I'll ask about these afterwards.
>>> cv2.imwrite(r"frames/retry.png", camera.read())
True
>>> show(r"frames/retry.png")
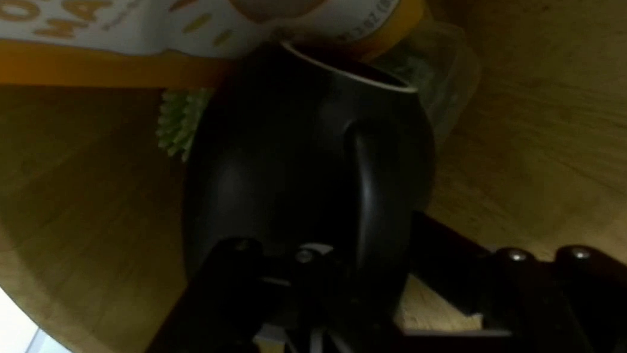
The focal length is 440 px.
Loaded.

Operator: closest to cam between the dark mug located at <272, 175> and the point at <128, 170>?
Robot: dark mug located at <272, 175>
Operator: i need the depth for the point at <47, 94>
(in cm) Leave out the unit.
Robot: 16.8
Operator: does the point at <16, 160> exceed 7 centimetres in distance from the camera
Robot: yes
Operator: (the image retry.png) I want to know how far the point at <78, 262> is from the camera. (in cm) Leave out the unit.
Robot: 18.7
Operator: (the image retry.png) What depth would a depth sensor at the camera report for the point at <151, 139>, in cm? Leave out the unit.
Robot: 22.8
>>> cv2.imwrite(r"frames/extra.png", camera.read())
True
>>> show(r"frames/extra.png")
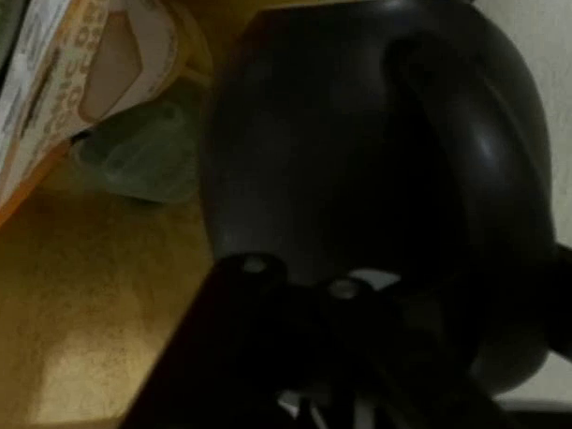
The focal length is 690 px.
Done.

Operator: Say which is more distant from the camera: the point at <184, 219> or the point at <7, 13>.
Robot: point at <184, 219>
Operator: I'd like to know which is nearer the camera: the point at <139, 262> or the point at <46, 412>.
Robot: point at <46, 412>
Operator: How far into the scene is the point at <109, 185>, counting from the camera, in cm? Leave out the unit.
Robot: 41.4
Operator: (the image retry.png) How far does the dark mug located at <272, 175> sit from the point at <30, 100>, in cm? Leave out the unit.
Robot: 9.3
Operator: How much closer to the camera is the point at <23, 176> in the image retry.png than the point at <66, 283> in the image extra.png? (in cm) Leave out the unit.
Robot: 26.2
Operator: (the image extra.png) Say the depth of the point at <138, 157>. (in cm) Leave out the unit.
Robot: 40.6
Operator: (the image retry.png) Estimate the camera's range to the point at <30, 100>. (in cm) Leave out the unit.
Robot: 16.1
